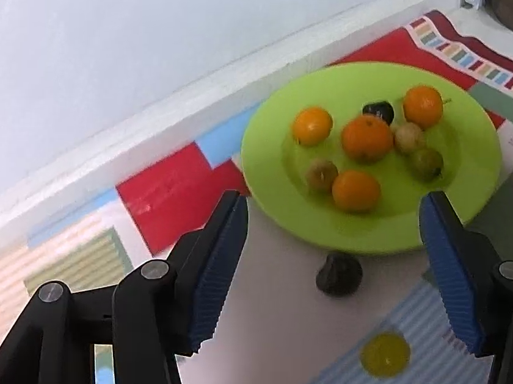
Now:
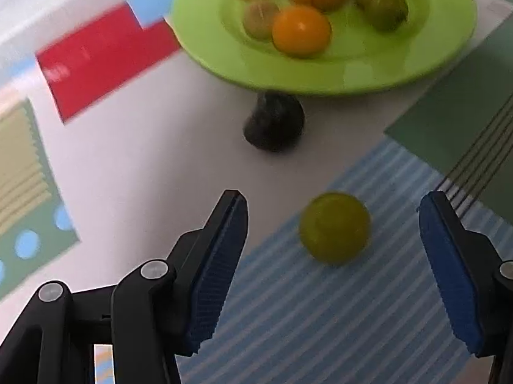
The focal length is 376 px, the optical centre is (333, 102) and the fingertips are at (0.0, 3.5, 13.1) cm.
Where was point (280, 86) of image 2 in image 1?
[341, 246]
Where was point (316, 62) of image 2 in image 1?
[369, 218]
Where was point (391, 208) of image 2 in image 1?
[426, 335]
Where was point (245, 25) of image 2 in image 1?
[307, 181]
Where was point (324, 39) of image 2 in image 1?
[375, 198]
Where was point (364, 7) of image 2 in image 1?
[407, 158]
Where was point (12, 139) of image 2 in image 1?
[99, 263]
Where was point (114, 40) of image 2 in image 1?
[188, 180]
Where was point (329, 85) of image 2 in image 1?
[382, 243]
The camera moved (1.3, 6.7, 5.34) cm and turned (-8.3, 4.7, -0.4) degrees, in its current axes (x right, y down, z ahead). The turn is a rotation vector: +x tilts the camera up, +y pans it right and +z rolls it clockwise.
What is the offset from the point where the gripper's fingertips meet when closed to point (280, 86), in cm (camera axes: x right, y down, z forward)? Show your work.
Same point in image 1: (341, 246)
Lens distortion: too large to triangulate
Depth by eye ~ 19.0 cm
Right of the camera = (x - centre x) * depth / focal length = (280 - 333) * 19.0 / 376 = -2.7 cm
Down from the camera = (y - centre y) * depth / focal length = (86 - 102) * 19.0 / 376 = -0.8 cm
From the fingertips = (right, down, depth) - fingertips = (-2.7, -0.8, 19.0) - (0.0, 3.5, 13.1) = (-2.7, -4.3, 5.9) cm
Would closing now pinch that exact spot? no
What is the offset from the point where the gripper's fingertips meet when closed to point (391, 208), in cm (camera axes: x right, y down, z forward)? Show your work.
Same point in image 1: (426, 335)
Lens distortion: too large to triangulate
Depth by eye ~ 16.3 cm
Right of the camera ~ 2.6 cm
Down from the camera ~ 4.8 cm
From the fingertips = (right, down, depth) - fingertips = (2.6, 4.8, 16.3) - (0.0, 3.5, 13.1) = (2.6, 1.3, 3.2) cm
Would closing now pinch that exact spot? no
